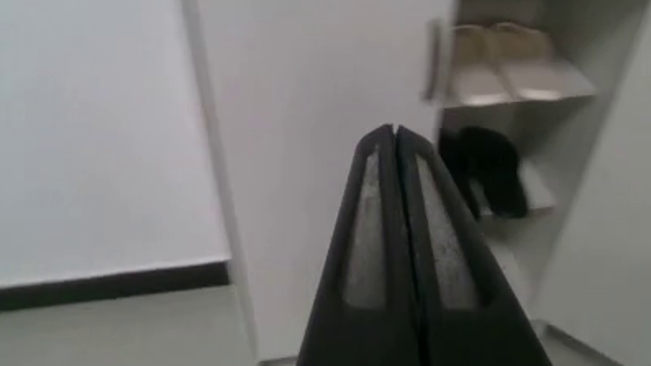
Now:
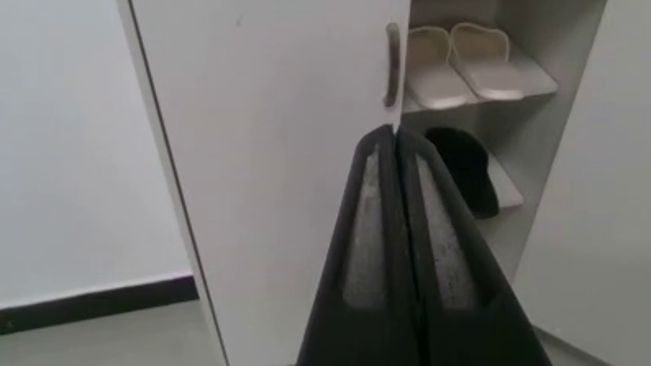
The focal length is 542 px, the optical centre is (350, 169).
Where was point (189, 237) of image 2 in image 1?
[227, 224]
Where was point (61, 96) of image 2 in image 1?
[110, 80]
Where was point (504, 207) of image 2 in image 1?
[535, 209]
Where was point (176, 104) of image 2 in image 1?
[224, 89]
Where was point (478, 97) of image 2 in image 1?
[515, 96]
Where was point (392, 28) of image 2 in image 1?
[435, 24]
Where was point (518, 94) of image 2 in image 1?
[556, 95]
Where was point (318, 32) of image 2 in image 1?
[364, 24]
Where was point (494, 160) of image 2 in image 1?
[527, 160]
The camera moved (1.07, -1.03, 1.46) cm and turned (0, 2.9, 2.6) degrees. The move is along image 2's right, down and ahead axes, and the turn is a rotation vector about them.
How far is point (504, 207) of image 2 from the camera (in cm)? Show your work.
Match in image 1: (535, 209)
Lens distortion: small
With the camera's turn undone = (535, 209) rotated by (0, -2.9, -2.6) degrees = (506, 201)
Disparity in y = 201 - 207 = -6 px, too small to triangulate
Depth by eye ≈ 87.7 cm
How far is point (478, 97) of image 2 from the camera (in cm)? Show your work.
Match in image 1: (515, 96)
Lens distortion: small
With the camera's turn undone = (515, 96) rotated by (0, -2.9, -2.6) degrees = (482, 90)
Disparity in y = 90 - 97 = -7 px, too small to triangulate
Depth by eye ≈ 68.5 cm
